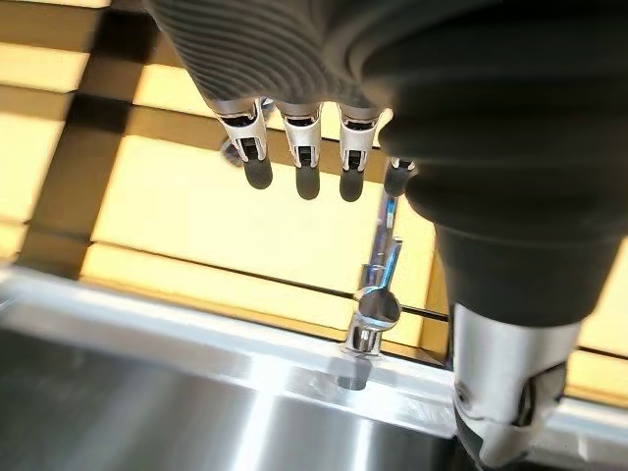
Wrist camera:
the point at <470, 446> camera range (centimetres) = 8.7
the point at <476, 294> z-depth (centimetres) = 7.0
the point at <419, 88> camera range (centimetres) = 5.4
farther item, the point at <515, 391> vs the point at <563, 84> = point at <515, 391>
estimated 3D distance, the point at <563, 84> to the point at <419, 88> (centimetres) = 2.1
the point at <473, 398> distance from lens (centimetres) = 7.9
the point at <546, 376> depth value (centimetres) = 6.9
